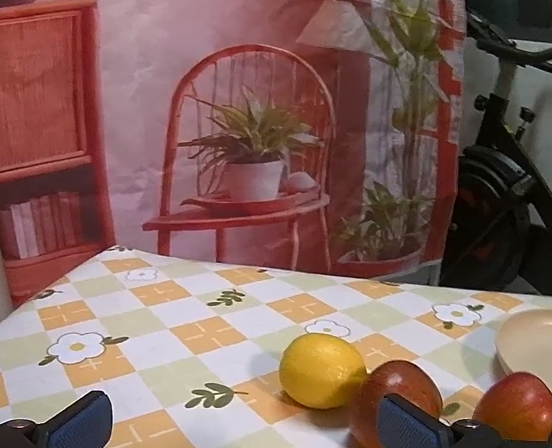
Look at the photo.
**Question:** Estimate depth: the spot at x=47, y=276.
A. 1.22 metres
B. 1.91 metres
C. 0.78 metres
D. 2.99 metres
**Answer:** C. 0.78 metres

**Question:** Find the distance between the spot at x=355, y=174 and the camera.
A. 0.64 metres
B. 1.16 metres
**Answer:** B. 1.16 metres

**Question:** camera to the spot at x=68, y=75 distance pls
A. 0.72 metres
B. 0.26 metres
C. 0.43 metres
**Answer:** A. 0.72 metres

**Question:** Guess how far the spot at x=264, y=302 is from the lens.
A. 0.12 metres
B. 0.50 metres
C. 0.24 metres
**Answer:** B. 0.50 metres

